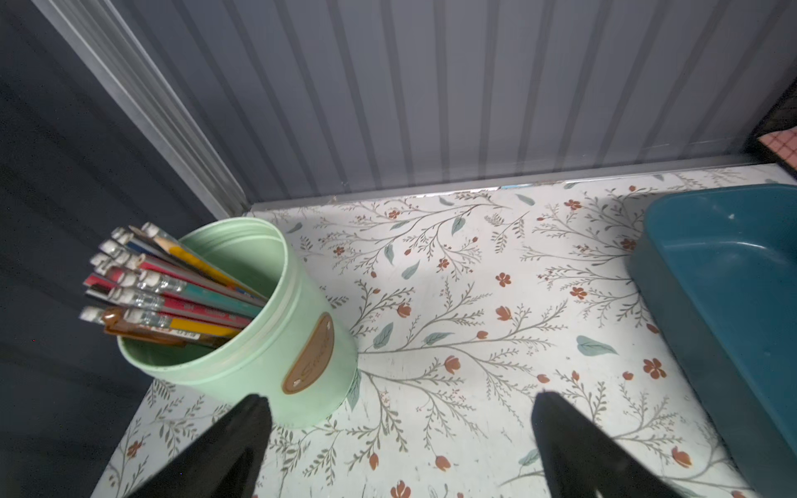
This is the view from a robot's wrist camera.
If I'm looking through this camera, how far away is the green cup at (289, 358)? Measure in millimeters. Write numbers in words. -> One hundred eighty millimetres.
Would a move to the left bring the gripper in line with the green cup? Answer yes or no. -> Yes.
